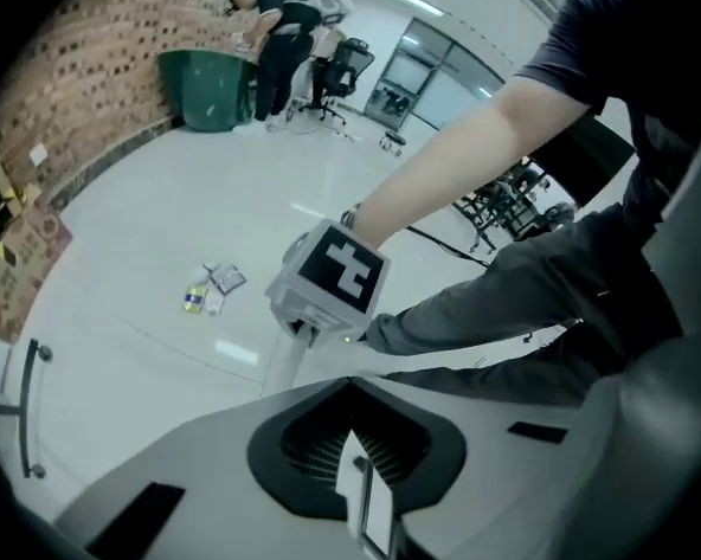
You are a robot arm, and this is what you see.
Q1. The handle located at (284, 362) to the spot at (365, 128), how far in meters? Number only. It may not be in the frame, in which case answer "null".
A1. 3.525

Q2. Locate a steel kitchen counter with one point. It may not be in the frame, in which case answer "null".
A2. null

